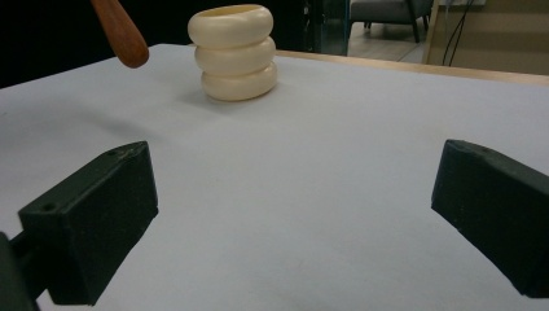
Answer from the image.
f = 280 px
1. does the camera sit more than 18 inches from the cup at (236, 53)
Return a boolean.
false
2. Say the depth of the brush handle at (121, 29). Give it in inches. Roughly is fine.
10 inches
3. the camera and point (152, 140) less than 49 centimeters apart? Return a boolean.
true
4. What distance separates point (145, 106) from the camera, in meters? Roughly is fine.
0.38 meters
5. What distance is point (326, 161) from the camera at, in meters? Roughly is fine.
0.24 meters
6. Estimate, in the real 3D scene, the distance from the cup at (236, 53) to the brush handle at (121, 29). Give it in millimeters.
118 millimeters
